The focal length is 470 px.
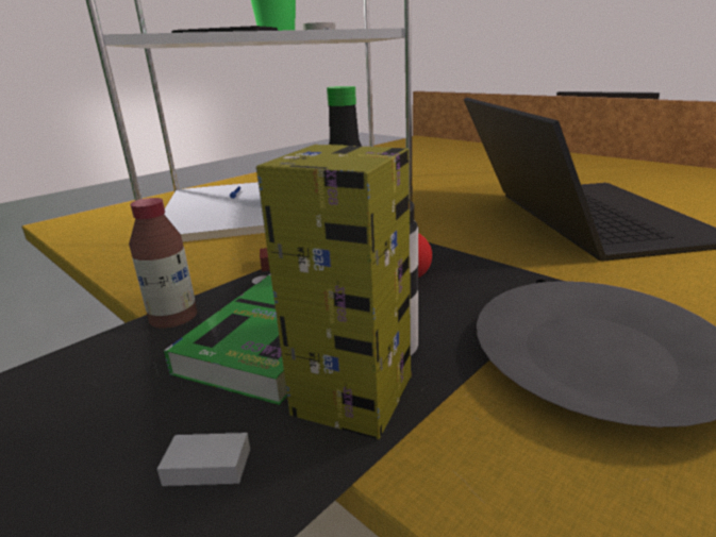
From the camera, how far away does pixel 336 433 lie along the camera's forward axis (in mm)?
359

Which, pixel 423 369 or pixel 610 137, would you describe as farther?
pixel 610 137

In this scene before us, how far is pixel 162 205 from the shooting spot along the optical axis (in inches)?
18.91

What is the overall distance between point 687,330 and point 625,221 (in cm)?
31.7

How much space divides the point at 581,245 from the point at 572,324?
22.0 centimetres

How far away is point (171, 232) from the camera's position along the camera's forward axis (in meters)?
0.488

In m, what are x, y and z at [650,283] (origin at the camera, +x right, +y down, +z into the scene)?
(0.349, 0.018, 0.542)

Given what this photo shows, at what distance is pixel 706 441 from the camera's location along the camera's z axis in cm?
32.7

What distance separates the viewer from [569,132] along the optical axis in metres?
1.202

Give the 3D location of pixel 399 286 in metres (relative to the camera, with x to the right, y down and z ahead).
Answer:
(0.031, 0.013, 0.347)

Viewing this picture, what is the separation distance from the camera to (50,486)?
0.334 meters

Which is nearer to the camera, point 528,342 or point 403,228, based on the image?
point 403,228

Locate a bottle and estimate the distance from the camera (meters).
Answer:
[161,265], 0.484 meters

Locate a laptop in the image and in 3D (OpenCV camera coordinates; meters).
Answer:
[561, 200], at (0.276, -0.092, 0.620)

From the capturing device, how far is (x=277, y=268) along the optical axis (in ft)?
1.056

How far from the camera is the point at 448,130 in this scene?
4.809 ft

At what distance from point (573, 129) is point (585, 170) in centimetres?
21.5

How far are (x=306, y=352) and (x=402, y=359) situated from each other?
0.082 meters

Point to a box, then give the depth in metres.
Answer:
[340,280], 0.304 metres

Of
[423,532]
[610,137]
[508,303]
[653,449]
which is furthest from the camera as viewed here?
[610,137]
